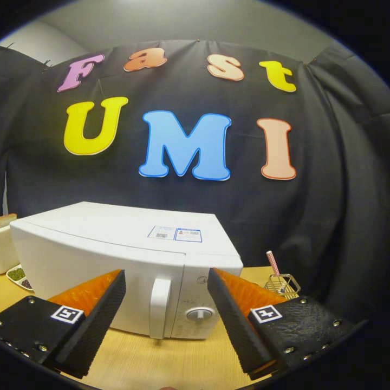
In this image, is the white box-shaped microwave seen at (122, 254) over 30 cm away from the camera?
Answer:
No
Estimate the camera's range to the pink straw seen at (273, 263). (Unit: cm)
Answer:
38 cm
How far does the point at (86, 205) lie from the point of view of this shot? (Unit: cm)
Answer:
40 cm
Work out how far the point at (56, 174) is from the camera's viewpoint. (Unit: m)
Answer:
0.61 m
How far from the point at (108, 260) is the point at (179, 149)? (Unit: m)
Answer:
0.55 m
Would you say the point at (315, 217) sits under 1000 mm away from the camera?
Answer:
Yes
